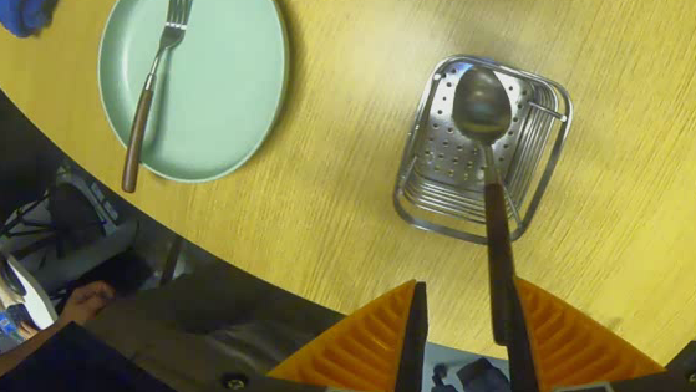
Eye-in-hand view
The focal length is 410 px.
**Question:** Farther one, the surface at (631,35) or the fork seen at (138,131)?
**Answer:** The fork seen at (138,131)

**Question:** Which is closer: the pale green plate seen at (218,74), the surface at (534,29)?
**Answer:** The surface at (534,29)

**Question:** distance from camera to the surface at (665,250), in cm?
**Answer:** 26.1 centimeters

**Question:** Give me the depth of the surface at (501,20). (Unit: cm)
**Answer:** 24.1 centimeters

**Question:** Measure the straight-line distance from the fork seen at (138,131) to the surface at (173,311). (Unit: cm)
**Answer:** 29.6 centimeters

